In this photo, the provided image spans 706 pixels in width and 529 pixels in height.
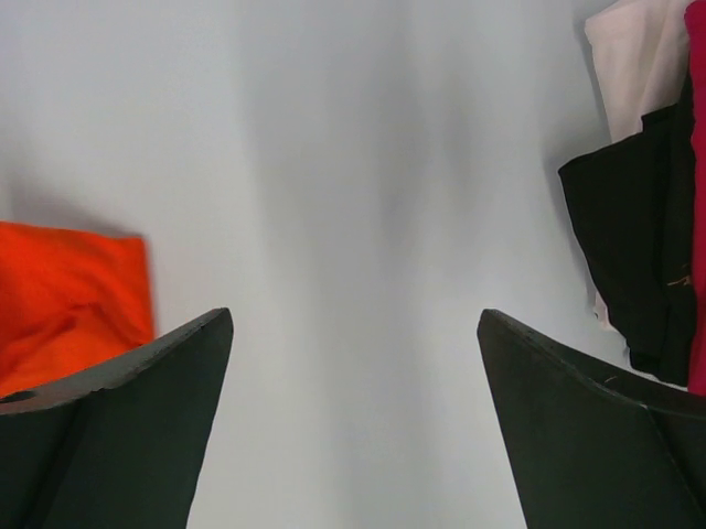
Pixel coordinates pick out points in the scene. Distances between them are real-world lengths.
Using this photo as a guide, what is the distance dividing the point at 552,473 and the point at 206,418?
94 mm

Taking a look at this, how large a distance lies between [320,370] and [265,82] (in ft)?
0.711

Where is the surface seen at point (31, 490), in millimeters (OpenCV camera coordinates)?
(-48, 33, 62)

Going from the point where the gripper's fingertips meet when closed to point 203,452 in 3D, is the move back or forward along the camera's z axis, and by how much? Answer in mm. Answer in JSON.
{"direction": "back", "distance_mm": 24}

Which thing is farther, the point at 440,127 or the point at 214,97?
the point at 214,97

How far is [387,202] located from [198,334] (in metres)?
0.198

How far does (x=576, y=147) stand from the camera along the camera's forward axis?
10.22 inches

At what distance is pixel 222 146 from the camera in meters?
0.325

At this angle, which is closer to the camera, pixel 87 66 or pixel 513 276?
pixel 513 276

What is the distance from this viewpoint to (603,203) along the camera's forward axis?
226 millimetres

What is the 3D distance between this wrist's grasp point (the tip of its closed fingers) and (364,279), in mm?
160

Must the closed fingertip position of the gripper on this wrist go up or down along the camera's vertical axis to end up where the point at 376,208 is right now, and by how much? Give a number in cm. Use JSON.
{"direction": "up", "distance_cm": 5.7}

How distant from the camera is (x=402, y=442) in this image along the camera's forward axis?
12.60 inches

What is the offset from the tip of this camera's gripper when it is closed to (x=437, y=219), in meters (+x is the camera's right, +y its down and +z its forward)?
(0.054, -0.049, 0.140)

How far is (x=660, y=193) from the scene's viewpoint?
0.681 feet

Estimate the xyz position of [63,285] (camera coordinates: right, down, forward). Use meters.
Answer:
(-0.225, 0.014, 0.327)

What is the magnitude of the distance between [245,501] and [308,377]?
0.135 meters

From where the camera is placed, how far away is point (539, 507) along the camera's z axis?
0.102 metres

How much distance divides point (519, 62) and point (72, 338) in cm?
36.9

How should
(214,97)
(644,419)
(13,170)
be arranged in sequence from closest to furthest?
1. (644,419)
2. (214,97)
3. (13,170)

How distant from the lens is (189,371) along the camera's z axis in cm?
11.3

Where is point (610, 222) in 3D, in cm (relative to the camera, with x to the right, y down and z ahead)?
(13.4, -2.4, 22.6)

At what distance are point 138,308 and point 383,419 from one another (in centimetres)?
20.9

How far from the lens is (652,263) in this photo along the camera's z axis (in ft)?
0.732

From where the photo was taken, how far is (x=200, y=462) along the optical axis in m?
0.122

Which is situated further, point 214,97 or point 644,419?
point 214,97

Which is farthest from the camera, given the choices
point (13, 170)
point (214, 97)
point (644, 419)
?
point (13, 170)
